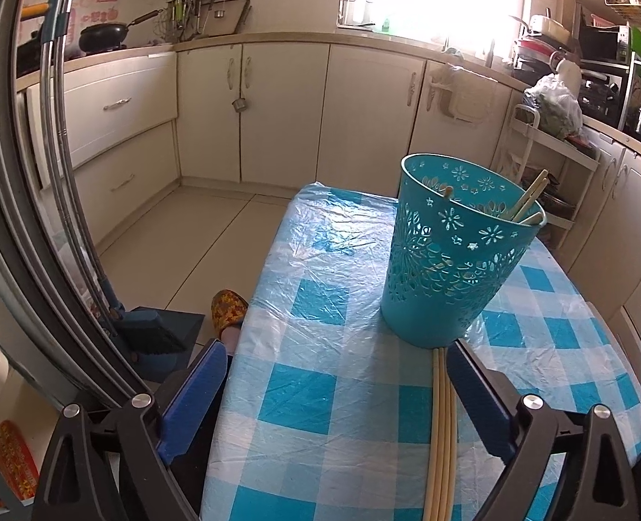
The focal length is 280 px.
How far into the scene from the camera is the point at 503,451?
55 millimetres

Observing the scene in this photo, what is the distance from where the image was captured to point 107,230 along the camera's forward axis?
923 millimetres

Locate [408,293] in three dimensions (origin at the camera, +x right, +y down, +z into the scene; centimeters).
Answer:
(7.6, 2.9, 23.4)

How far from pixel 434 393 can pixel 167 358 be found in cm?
62.0

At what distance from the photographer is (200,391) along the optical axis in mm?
87

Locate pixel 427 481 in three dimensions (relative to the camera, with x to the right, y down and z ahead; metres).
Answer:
(0.078, 0.168, 0.154)

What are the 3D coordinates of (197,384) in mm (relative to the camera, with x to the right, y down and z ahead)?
(-43, 43, 85)

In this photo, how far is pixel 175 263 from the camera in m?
0.954

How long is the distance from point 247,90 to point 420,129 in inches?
29.08

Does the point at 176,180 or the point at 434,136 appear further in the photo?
the point at 176,180

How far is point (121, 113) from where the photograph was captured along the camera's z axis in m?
0.768

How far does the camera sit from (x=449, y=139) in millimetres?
983

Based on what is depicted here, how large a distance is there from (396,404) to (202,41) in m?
1.396

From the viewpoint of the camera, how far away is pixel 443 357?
0.249 metres

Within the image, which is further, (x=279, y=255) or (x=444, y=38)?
(x=444, y=38)

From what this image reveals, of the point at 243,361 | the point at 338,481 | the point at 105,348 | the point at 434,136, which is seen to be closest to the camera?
the point at 338,481

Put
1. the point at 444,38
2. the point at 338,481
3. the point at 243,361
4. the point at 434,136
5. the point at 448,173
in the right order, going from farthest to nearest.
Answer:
the point at 444,38 > the point at 434,136 > the point at 448,173 > the point at 243,361 > the point at 338,481

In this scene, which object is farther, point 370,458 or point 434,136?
point 434,136

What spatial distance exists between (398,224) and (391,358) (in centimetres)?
12.5

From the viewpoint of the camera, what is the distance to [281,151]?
1189mm

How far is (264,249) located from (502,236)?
3.133 ft

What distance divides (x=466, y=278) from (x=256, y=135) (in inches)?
46.79

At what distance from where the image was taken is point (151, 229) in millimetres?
1099
